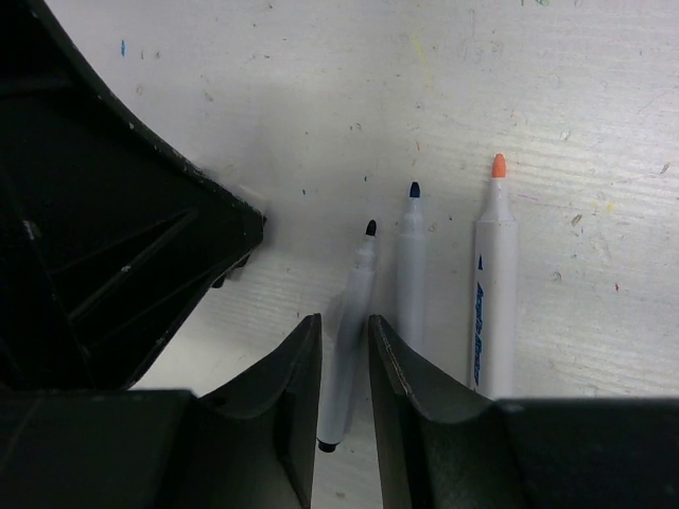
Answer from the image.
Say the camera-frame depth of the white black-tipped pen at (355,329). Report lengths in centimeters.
15.1 centimeters
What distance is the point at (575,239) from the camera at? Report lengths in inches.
5.1 inches
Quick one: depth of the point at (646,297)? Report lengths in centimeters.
12.4 centimeters
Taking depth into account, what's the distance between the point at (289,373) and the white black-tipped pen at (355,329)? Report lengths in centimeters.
5.9 centimeters
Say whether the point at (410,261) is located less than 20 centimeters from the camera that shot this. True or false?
true
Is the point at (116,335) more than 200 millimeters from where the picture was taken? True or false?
false
